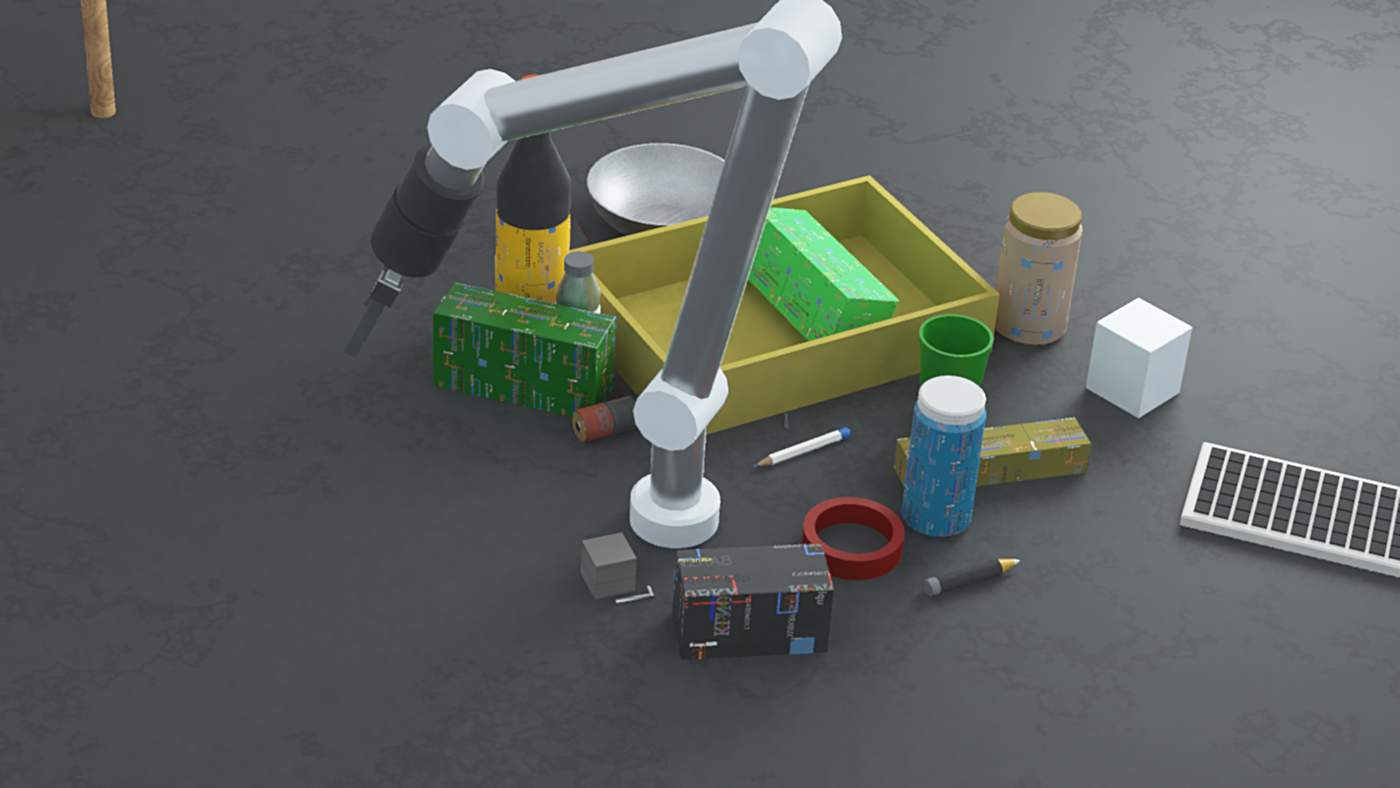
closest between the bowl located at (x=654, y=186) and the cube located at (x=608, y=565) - The cube.
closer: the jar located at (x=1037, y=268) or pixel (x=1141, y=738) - Pixel (x=1141, y=738).
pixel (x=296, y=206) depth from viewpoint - 3.0 m.
